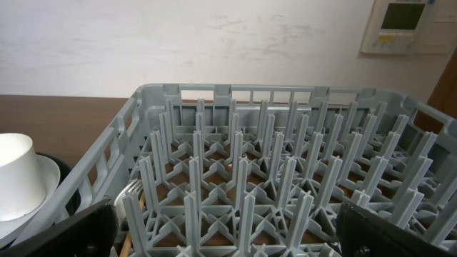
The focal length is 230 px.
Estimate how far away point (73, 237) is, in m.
0.069
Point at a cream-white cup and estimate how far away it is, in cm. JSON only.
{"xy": [23, 189], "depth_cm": 24.9}
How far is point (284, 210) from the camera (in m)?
0.292
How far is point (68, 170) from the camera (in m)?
0.340
